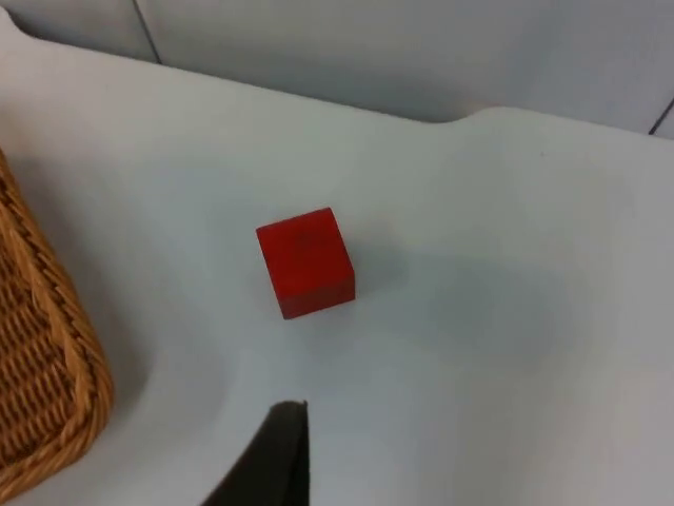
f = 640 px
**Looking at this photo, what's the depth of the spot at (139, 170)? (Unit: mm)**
469 mm

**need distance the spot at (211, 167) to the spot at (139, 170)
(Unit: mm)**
52 mm

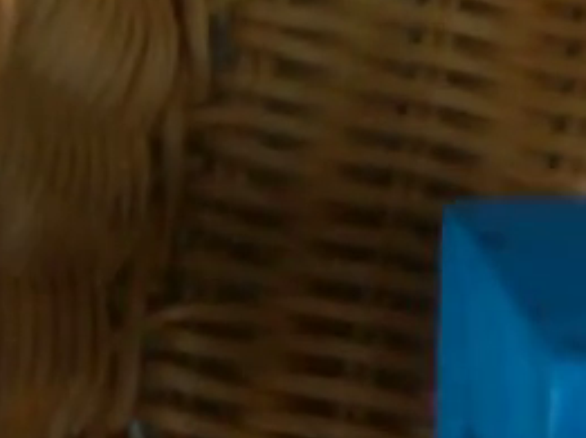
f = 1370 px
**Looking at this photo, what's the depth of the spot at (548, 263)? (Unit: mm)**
123 mm

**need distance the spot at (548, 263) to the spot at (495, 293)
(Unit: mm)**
6 mm

